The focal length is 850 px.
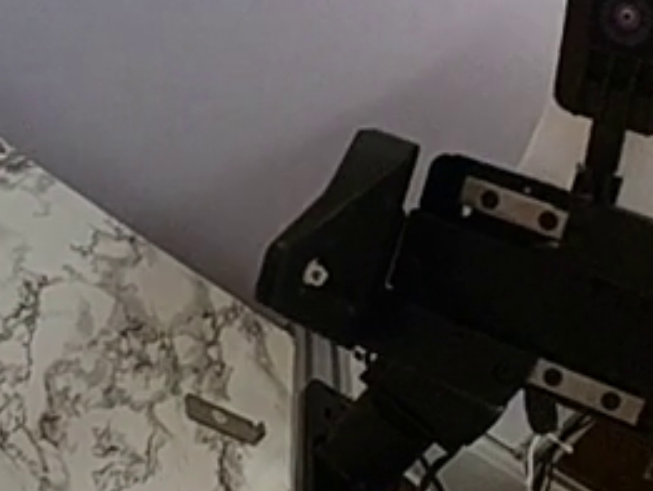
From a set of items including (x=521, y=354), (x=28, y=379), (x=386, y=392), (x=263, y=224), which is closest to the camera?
(x=521, y=354)

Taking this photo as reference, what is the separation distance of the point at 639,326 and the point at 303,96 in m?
0.513

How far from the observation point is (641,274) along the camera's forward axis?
0.227 metres

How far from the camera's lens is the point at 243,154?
0.733 m

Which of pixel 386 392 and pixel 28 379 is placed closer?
pixel 28 379

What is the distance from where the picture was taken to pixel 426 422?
1.789ft

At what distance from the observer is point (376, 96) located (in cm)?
71.9

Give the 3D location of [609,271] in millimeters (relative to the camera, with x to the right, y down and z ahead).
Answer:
(81, 9, 233)

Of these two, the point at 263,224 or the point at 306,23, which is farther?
the point at 263,224

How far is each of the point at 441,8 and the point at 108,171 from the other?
1.066ft

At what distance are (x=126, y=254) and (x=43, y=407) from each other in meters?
0.235

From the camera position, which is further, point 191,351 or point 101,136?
point 101,136

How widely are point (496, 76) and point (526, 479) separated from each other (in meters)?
0.397

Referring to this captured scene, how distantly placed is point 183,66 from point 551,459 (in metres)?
0.530

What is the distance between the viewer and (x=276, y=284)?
0.643 ft

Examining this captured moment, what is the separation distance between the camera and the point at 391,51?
0.705m

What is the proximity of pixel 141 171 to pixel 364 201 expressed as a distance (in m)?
0.542

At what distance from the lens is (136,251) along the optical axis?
684 mm

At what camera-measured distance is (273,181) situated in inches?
29.24

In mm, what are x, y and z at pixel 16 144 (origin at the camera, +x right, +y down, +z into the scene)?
(-279, -89, 723)

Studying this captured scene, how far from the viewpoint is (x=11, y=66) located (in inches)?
27.53

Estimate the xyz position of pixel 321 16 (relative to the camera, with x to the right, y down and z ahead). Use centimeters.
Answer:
(-0.3, -19.2, 69.4)

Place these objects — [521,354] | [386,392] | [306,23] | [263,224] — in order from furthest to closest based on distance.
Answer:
1. [263,224]
2. [306,23]
3. [386,392]
4. [521,354]
